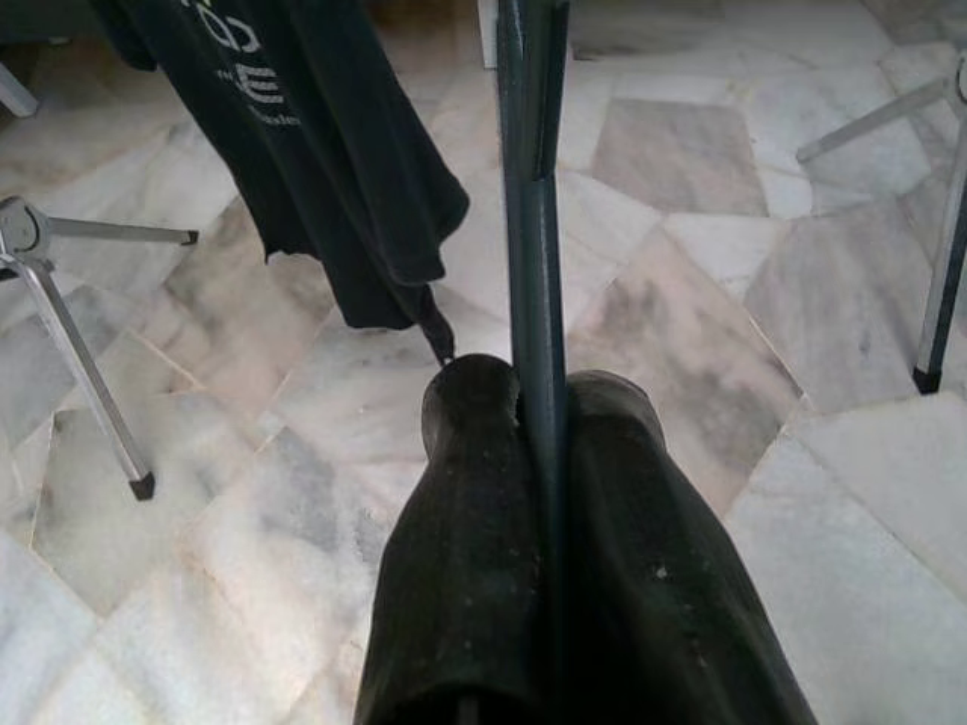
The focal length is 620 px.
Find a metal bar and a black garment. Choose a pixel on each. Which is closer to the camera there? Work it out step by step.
Metal bar: pixel (32, 271), depth ≈ 71.2 cm
Black garment: pixel (324, 101), depth ≈ 35.7 cm
Compare the depths: 35.7 < 71.2
Closer to the camera: black garment
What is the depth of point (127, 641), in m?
0.77
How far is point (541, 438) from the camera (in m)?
0.07
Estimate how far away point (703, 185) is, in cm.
100.0
